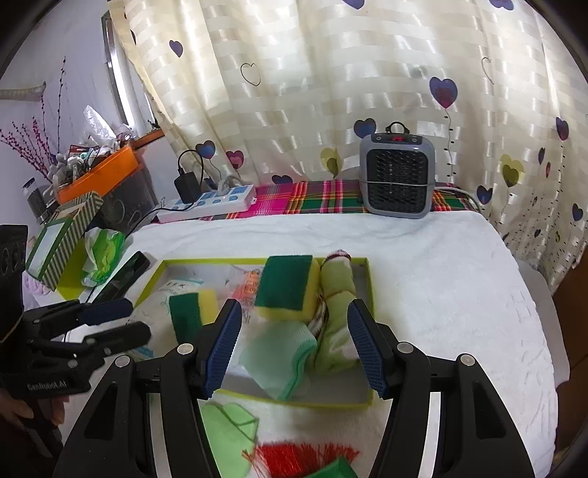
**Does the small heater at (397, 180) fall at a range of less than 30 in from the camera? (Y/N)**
Y

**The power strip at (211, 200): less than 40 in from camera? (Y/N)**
Y

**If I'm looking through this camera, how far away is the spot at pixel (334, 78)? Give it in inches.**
12.6

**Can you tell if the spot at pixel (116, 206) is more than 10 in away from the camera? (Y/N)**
Y

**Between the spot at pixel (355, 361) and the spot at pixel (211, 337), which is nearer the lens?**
spot at pixel (211, 337)

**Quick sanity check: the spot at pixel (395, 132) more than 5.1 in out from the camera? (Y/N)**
Y

